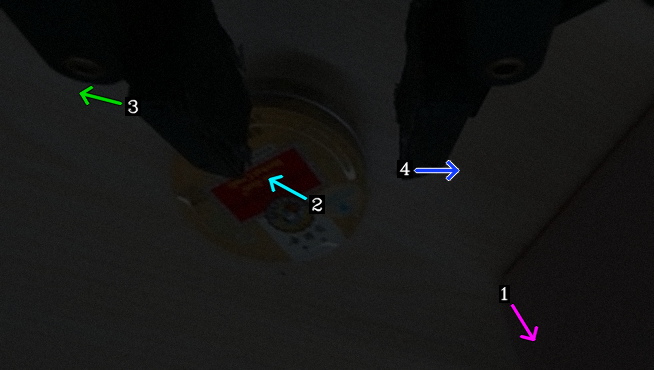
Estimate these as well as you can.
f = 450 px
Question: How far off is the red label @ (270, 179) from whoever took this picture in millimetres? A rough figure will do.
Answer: In camera coordinates, the red label @ (270, 179) has a depth of 159 millimeters.

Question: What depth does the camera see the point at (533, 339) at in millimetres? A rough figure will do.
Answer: The distance between the lens and the point at (533, 339) is 177 millimeters.

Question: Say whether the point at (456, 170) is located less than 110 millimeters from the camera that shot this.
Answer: nope

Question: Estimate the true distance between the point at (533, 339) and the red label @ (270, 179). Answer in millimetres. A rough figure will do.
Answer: Straight-line distance, the point at (533, 339) to the red label @ (270, 179): 123 millimeters.

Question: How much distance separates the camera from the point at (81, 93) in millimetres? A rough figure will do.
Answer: The camera is separated from the point at (81, 93) by 170 millimeters.

